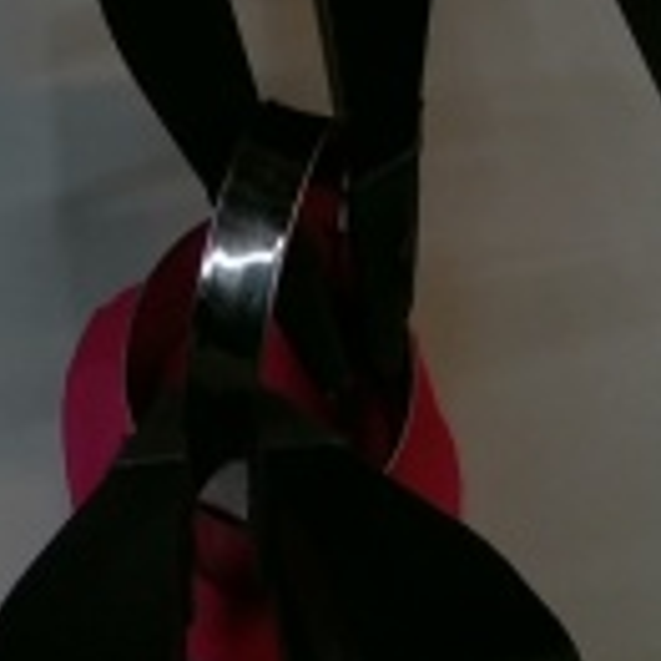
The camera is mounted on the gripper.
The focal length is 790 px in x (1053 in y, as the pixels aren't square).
Give the depth of pixel (x=163, y=502) relative to the camera. Answer in mm. Answer: 110 mm
Give the depth of pixel (x=143, y=592) relative to the camera. Answer in mm. Answer: 90 mm
Give the depth of pixel (x=391, y=143) relative to the camera. Answer in mm. Answer: 155 mm
Give the depth of pixel (x=386, y=365) relative to the camera. Answer in mm. Answer: 161 mm
Give the depth of pixel (x=17, y=633) relative to the camera. Answer in mm. Answer: 81 mm
Give the depth of pixel (x=380, y=249) relative to the camera. Answer in mm. Answer: 158 mm
